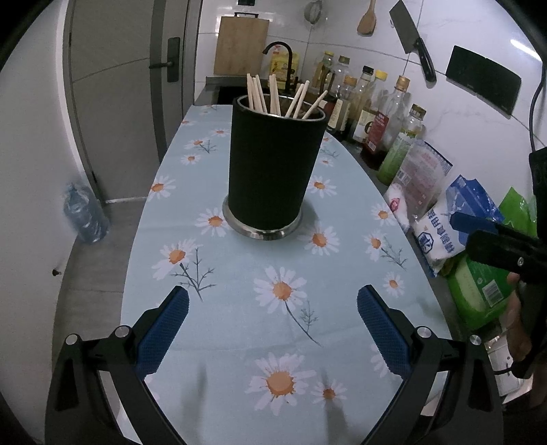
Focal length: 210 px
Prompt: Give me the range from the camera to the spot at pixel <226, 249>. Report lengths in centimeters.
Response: Roughly 26.3 cm

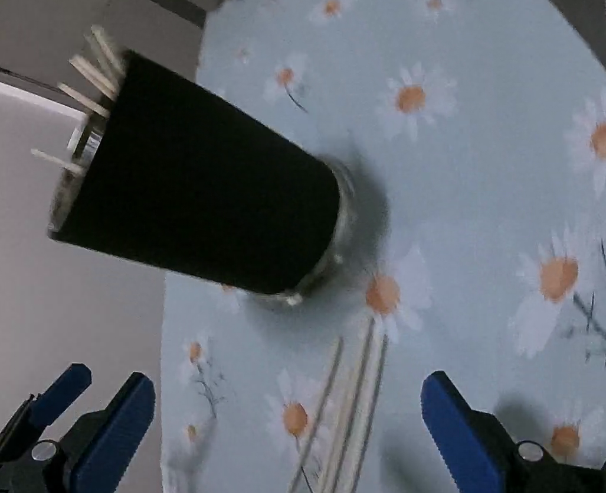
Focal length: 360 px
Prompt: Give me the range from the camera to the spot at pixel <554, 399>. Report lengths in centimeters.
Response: Roughly 12.8 cm

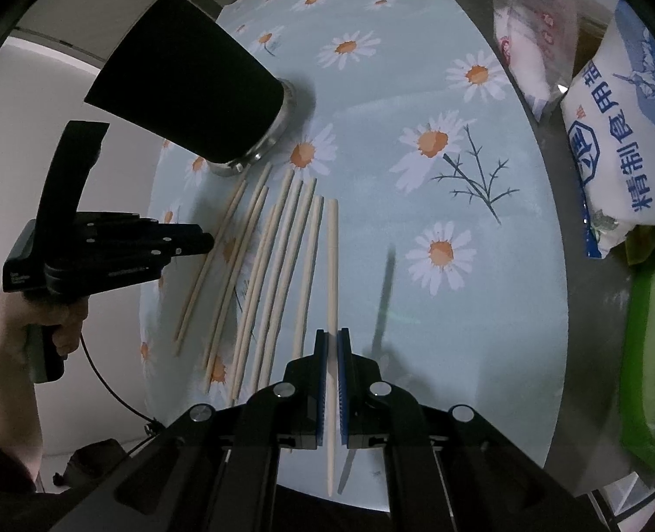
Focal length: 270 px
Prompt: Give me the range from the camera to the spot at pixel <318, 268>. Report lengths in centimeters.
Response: Roughly 18.2 cm

